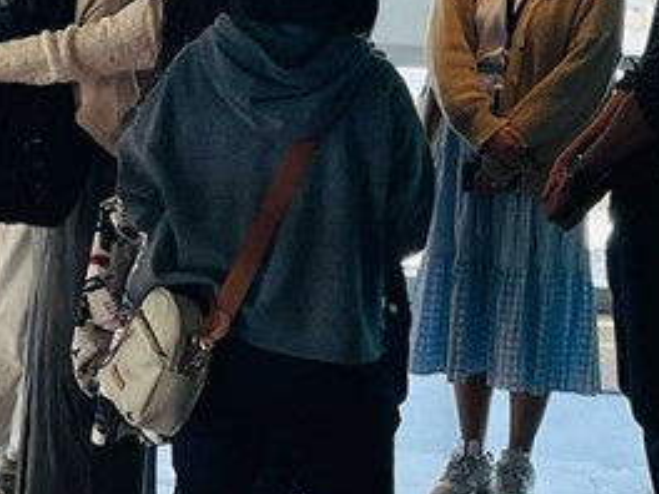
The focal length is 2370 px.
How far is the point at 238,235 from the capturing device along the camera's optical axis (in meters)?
3.44

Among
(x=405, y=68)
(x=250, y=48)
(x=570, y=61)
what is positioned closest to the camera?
(x=250, y=48)

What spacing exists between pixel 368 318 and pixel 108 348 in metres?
0.45

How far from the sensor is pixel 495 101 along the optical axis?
17.6ft

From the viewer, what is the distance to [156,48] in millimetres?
4098

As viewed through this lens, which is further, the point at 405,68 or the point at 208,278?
the point at 405,68

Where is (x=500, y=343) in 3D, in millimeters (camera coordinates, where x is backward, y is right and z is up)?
(-5516, 387, -219)

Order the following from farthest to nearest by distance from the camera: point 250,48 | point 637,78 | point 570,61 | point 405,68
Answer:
point 405,68 → point 570,61 → point 637,78 → point 250,48

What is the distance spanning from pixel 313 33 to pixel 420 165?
257mm

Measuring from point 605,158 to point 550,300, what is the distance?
42.5 inches

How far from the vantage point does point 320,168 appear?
3.43 meters

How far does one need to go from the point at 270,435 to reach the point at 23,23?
3.54 ft

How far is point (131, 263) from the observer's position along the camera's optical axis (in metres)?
3.72

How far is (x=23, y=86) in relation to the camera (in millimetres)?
4251

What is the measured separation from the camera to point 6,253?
4.79 metres

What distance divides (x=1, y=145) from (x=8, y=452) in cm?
107

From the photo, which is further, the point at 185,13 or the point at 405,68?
the point at 405,68

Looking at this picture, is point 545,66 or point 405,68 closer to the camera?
point 545,66

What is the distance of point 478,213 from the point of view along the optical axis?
5544 millimetres

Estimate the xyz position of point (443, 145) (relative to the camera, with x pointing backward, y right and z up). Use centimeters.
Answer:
(-566, 27, 24)

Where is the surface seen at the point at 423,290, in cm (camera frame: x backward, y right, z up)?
(-561, 22, -10)

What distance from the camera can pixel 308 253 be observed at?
3.43m

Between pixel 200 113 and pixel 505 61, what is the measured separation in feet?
6.65
